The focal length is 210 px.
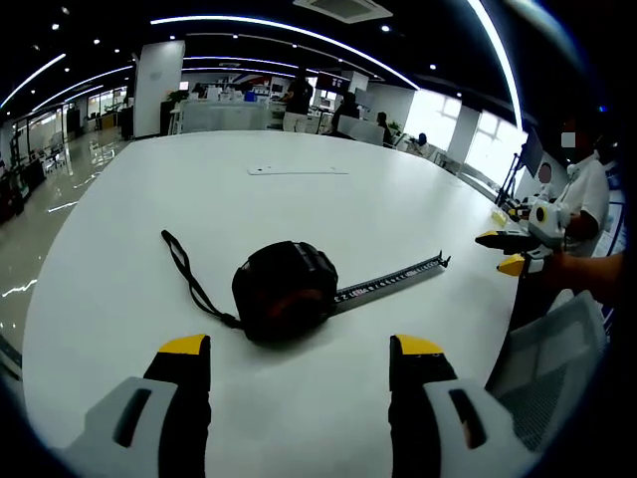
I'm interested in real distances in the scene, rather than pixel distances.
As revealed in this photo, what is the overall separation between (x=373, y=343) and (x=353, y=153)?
85.6 centimetres

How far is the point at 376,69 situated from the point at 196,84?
5305mm

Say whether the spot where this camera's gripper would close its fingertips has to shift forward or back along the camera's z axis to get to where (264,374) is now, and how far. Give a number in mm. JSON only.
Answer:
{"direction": "forward", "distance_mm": 31}

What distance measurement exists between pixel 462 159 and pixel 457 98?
192.1 centimetres

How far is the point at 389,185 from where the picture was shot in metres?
0.61

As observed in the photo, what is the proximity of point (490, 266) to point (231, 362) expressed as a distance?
55.6 cm

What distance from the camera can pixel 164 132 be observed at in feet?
10.85

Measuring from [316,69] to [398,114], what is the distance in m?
3.13

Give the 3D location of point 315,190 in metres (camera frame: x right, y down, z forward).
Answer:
(0.010, -0.113, 0.443)

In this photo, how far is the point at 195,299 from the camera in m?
0.18

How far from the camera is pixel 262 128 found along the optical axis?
0.96 m

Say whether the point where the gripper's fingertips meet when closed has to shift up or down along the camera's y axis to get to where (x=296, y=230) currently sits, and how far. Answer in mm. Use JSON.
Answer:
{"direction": "up", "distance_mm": 77}

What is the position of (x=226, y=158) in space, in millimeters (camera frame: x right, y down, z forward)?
(-234, -234, 518)

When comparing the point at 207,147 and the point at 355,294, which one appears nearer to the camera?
the point at 355,294

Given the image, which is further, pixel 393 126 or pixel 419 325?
pixel 393 126

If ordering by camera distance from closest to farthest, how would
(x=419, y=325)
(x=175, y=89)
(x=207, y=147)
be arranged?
(x=419, y=325) < (x=207, y=147) < (x=175, y=89)

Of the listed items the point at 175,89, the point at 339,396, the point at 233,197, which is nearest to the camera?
the point at 339,396

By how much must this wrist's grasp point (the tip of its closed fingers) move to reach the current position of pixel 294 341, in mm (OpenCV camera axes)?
(-19, 32, 63)

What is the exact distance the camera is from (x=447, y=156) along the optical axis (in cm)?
445.4

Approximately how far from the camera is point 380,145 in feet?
5.69

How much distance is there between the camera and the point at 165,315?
16.1cm

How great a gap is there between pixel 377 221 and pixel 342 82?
374.2 centimetres

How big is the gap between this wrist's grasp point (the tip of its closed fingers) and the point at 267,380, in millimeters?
73

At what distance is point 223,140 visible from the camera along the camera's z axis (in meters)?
0.68

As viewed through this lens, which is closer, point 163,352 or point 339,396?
point 163,352

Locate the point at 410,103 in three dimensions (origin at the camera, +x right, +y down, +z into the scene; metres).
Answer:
(3.114, -4.354, 4.901)

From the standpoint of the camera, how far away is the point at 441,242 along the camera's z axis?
0.39 meters
